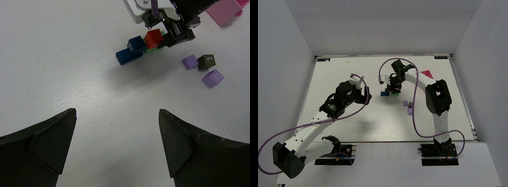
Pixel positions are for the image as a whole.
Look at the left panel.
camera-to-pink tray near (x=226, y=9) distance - 15.6 inches
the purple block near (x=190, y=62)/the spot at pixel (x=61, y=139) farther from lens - The purple block near (x=190, y=62)
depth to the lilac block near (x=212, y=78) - 14.4 inches
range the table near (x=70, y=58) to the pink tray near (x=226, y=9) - 16.4 inches
